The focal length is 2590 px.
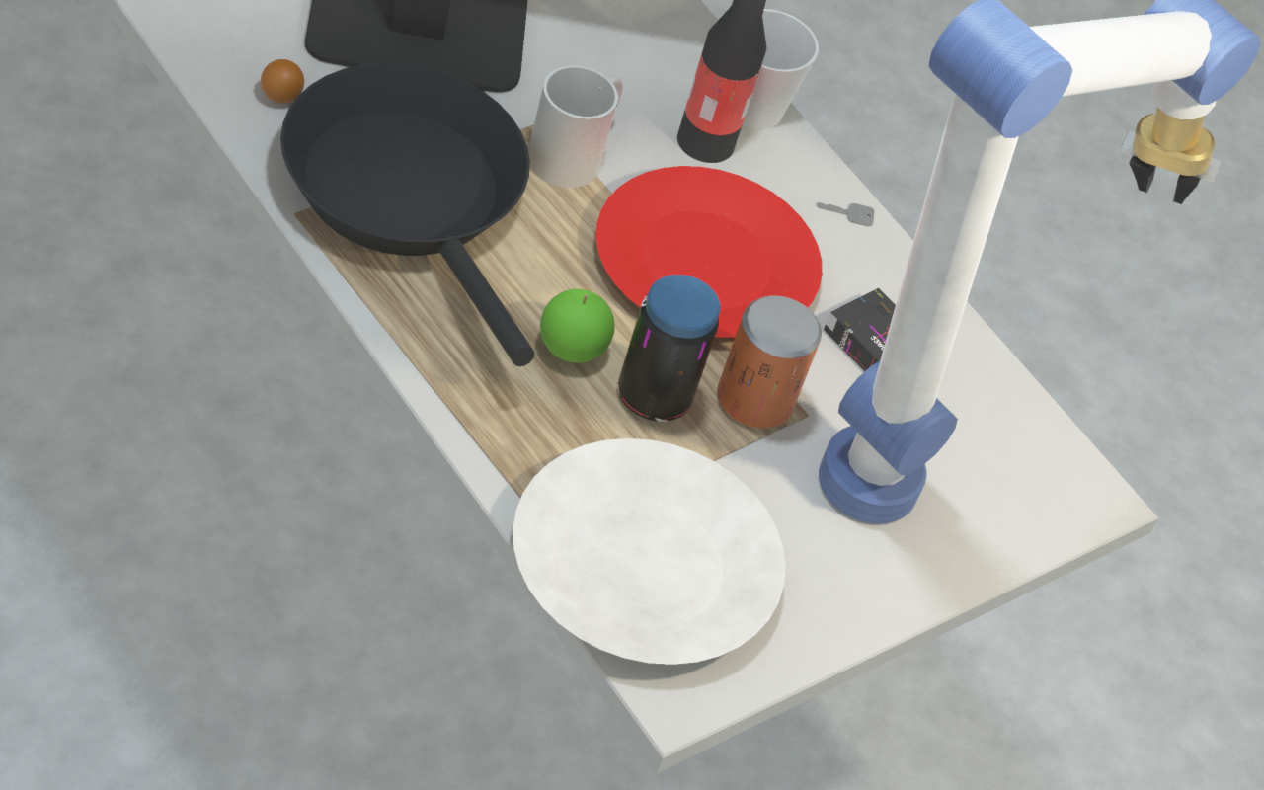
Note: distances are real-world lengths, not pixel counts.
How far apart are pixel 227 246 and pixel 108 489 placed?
439 millimetres

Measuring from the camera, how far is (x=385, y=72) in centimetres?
255.1

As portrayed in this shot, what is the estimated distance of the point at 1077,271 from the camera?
3749 millimetres

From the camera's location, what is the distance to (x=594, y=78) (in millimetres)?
2533

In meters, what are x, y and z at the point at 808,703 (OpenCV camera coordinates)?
(0.215, 0.377, 3.163)

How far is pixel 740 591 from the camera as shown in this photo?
2.265 m

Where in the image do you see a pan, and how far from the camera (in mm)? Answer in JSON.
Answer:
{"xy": [411, 169], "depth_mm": 2521}

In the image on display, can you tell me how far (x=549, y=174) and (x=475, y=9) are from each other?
0.796ft

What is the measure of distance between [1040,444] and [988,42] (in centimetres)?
65.5

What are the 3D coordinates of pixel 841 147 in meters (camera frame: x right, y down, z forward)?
(0.309, -0.364, 3.816)

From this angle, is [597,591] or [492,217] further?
[492,217]

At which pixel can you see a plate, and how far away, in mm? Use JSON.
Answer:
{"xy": [649, 551], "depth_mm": 2280}

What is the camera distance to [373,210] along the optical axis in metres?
2.475

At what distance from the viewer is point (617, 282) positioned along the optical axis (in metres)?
2.459

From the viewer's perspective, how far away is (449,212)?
2494 mm

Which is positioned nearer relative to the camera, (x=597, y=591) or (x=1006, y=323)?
(x=597, y=591)

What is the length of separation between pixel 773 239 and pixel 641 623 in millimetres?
495

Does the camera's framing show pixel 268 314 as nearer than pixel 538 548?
No

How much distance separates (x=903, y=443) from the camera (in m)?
2.270
